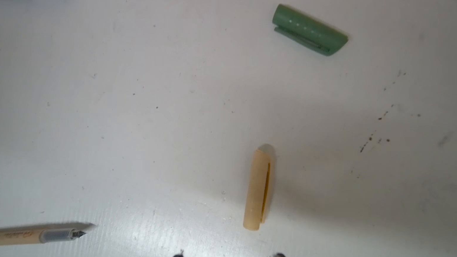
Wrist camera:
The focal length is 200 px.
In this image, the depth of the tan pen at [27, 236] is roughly 18 cm.
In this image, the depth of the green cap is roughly 15 cm.
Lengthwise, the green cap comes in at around 6 cm.
